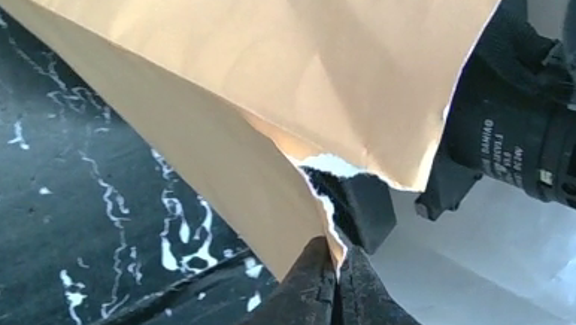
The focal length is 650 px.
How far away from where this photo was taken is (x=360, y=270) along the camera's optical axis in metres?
0.117

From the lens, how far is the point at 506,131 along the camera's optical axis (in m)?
0.218

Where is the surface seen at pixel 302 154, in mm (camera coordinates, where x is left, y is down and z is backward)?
(-3, -2, -136)

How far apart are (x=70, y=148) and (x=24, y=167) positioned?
1.04 inches

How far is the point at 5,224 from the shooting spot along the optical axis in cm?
36.5

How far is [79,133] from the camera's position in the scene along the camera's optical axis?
37.7 centimetres

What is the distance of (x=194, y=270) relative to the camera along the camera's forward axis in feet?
1.492

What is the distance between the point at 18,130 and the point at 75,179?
0.044 m

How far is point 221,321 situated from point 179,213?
10.4cm

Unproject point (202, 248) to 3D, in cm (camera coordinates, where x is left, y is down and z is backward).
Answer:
(5.8, 6.0, -45.4)

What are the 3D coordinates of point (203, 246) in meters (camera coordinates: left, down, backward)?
(0.057, 0.059, -0.454)

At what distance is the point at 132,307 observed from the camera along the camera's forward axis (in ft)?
1.418

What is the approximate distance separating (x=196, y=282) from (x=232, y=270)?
0.030 metres

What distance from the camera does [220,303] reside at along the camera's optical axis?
1.580 ft

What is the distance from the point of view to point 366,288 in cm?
10.6

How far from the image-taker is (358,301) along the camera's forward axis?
10.0 cm

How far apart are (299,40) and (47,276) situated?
294mm
